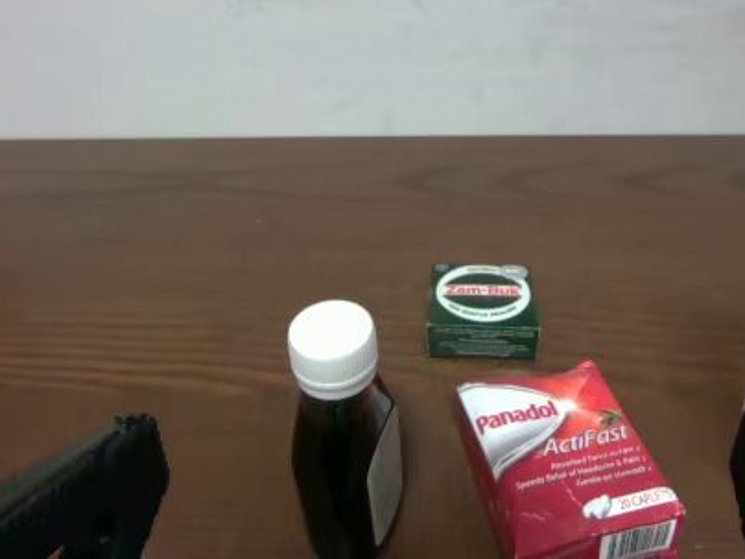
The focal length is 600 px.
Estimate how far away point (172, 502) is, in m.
0.270
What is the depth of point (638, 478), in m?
0.235
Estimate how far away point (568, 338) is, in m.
0.357
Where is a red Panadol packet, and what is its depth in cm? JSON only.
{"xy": [583, 502], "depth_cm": 22.8}
